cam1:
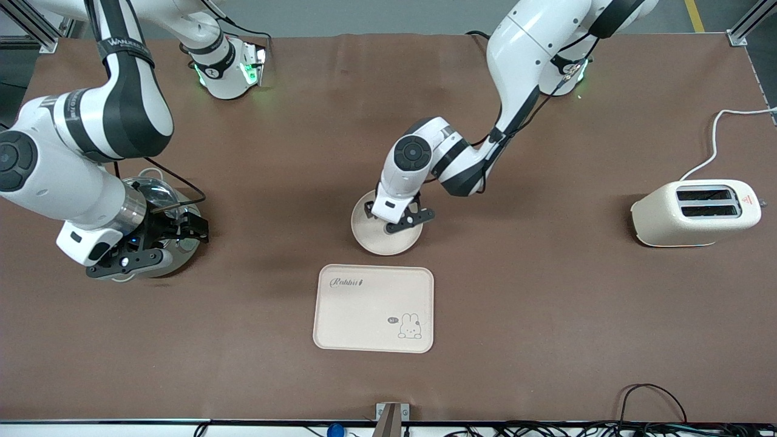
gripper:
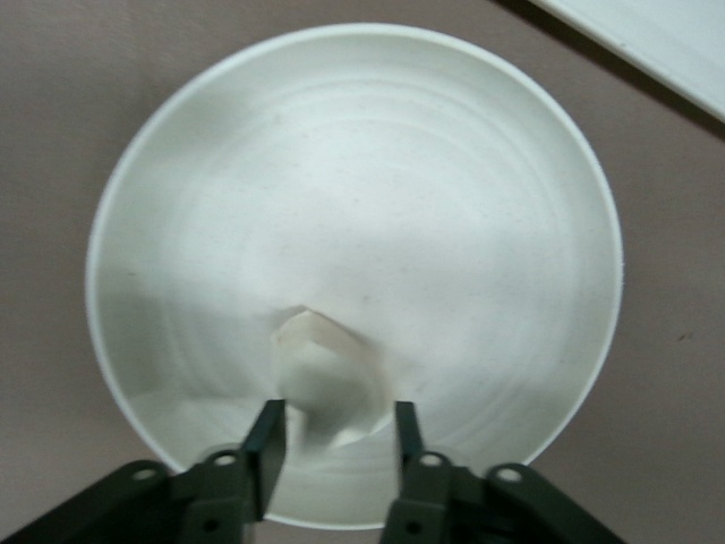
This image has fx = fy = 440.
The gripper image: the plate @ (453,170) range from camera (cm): 16.9
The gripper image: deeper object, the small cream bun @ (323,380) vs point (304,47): small cream bun @ (323,380)
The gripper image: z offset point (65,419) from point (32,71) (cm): 3.8
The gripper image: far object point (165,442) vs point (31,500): point (31,500)
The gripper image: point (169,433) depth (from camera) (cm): 16.9
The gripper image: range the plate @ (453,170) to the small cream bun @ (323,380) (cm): 9.5
